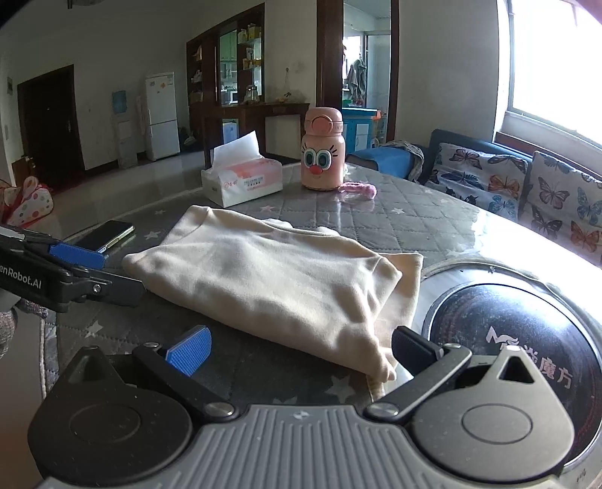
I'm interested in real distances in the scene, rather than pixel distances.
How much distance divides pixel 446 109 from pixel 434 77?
256mm

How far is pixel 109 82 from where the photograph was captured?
2883 millimetres

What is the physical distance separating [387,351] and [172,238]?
25.5cm

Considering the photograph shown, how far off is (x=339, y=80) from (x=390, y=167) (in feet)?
5.05

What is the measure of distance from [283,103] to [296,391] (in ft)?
8.62

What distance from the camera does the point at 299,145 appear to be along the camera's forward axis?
2.71 m

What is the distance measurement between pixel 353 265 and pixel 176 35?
513.8 centimetres

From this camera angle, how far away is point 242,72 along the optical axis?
115.62 inches

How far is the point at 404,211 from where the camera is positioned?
43.6cm

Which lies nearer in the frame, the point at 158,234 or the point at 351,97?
the point at 158,234

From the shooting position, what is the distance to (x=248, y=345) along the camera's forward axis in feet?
0.70

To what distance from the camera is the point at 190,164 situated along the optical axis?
11.539 ft

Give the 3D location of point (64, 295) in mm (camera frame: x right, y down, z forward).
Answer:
(-111, 16, 97)

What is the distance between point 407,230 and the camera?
1.242 ft

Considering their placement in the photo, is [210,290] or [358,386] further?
[210,290]

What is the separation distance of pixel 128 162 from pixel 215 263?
4574mm

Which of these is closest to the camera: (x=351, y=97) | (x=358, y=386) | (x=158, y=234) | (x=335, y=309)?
(x=358, y=386)

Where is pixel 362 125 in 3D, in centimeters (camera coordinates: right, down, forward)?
(78.1, -170.8, 316.7)

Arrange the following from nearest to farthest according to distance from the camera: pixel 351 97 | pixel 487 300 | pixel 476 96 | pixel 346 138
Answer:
pixel 487 300 < pixel 476 96 < pixel 346 138 < pixel 351 97

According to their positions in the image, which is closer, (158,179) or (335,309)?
(335,309)

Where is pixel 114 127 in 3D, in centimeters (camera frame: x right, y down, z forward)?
(-290.0, -209.8, 331.6)

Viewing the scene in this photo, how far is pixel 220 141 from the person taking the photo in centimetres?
387.5

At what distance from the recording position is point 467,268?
0.30 meters
